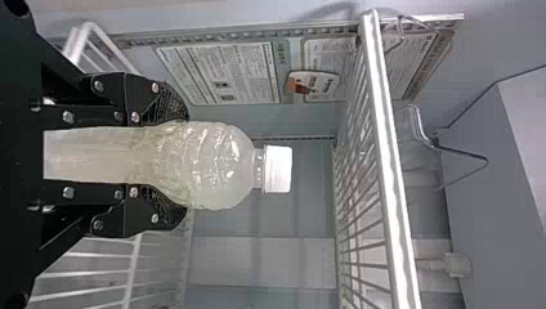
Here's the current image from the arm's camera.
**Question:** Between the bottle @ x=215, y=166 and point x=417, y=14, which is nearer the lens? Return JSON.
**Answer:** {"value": "bottle @ x=215, y=166"}

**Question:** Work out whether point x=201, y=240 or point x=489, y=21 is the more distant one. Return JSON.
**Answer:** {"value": "point x=201, y=240"}

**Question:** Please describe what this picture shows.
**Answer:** A black gripper holds a clear bottle with a white cap above a pale container fitted with white wire baskets, with printed labels on its wall.

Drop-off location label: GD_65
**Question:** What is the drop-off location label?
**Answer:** The drop-off location label is GD_65.

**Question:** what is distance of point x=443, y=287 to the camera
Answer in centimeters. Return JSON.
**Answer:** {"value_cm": 45.2}

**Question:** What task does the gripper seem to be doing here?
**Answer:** It seems to be moving a bottle into or out of a container fitted with wire baskets.

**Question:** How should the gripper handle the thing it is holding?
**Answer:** Grip it firmly enough that it doesn't slip, but gently enough that its sides aren't crushed.

